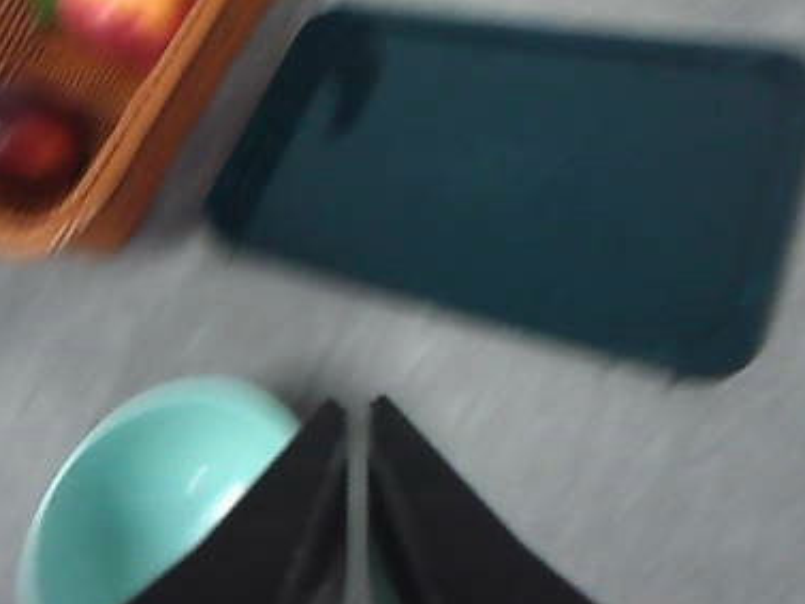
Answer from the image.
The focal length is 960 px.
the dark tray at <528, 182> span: 0.27 meters
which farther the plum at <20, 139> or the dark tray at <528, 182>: the plum
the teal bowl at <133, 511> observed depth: 0.39 meters
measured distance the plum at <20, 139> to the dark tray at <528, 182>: 0.26 meters
